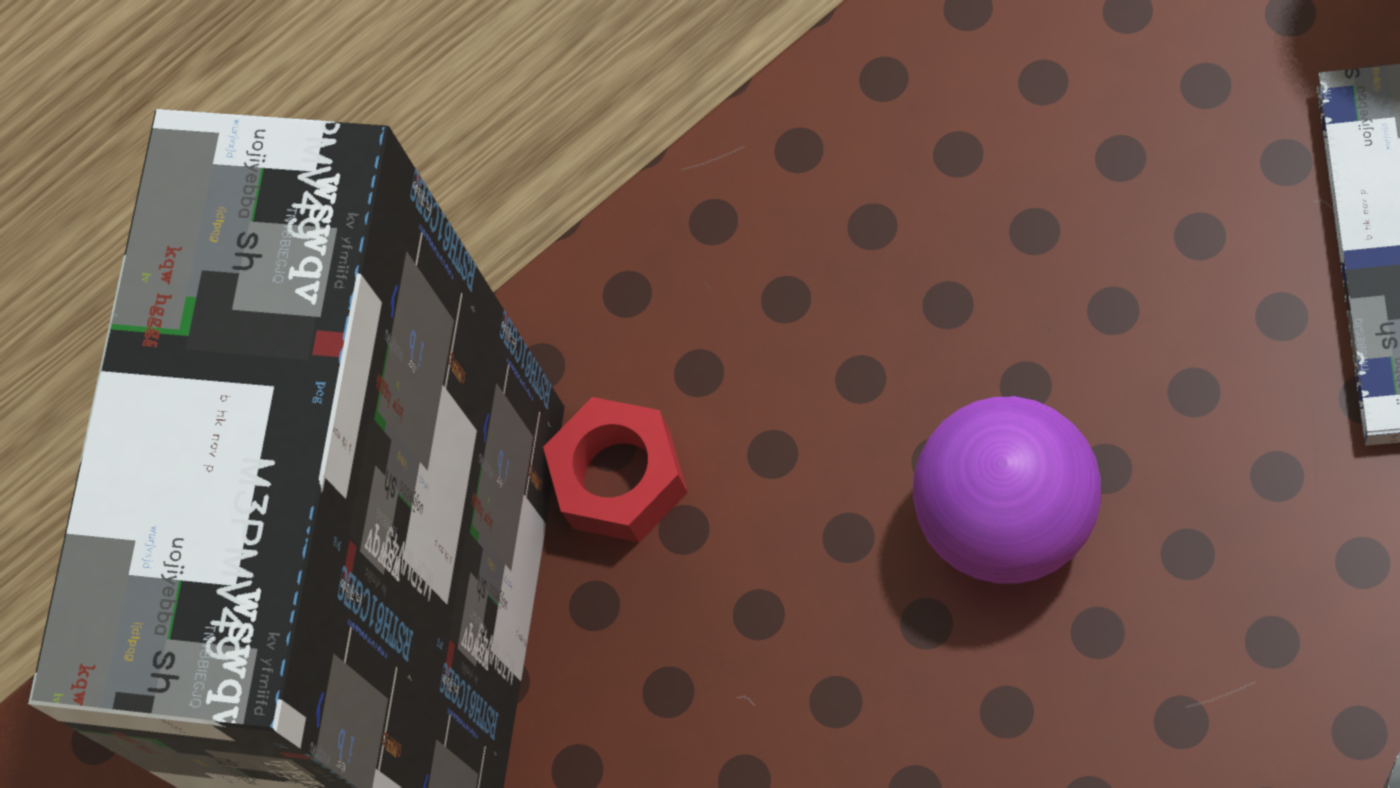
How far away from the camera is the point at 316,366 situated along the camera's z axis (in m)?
0.674

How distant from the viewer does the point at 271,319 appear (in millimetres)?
680

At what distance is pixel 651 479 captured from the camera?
0.871 m

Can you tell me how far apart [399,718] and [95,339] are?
1260mm

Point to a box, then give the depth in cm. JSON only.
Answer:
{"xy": [300, 477], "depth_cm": 66.6}

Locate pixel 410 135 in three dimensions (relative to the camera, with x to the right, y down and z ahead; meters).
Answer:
(-0.204, -0.182, 1.966)

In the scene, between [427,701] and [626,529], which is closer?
[427,701]

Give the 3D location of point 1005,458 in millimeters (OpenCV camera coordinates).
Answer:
(90, 19, 818)

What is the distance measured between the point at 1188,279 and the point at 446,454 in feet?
0.851

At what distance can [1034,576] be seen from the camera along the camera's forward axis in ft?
2.739

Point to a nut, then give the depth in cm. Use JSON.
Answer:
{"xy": [593, 438], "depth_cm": 88.6}

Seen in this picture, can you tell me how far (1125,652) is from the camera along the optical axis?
852mm

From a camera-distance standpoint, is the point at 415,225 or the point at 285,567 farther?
the point at 415,225

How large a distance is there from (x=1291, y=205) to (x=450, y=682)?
1.021 ft

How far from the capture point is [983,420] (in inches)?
32.60

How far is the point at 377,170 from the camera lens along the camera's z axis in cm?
68.9

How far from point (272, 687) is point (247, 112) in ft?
4.547

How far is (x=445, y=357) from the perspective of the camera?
2.497 ft

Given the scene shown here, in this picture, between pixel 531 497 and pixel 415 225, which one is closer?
pixel 415 225
